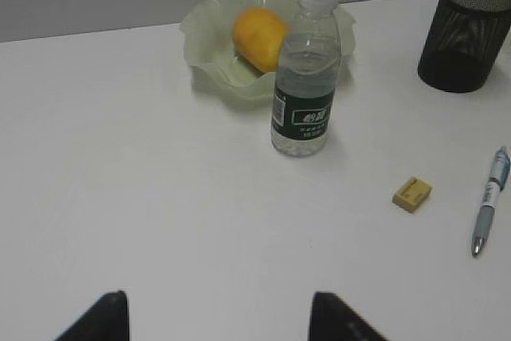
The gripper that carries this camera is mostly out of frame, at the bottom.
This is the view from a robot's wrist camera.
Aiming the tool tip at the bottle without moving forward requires three inches to the right and two inches up.
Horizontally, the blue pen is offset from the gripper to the right.
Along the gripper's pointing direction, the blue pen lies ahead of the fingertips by thirteen inches.
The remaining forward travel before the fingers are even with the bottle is thirteen inches.
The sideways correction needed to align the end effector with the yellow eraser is seven inches to the right.
